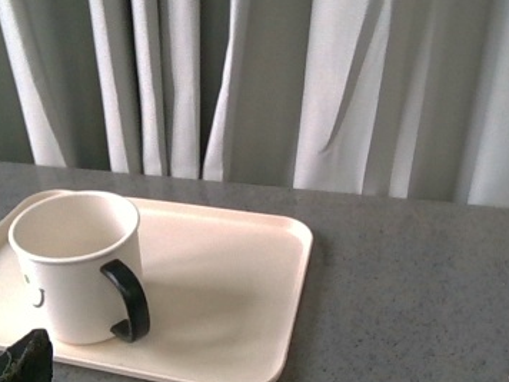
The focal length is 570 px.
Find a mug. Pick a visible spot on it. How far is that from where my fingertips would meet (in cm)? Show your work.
Where the fingertips would meet: at (286, 349), depth ~ 10.0 cm
Mug: at (75, 242), depth ~ 45.4 cm
Ahead = object depth - fingertip depth = 45.4 - 10.0 = 35.4 cm
Right of the fingertips ~ -14.1 cm
Down from the fingertips ~ -0.6 cm
Straight-line distance = sqrt(ahead**2 + right**2 + down**2) = sqrt(35.4**2 + (-14.1)**2 + (-0.6)**2) = 38.1 cm
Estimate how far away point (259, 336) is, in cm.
44.2
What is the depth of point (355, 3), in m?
0.489
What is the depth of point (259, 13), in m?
0.546
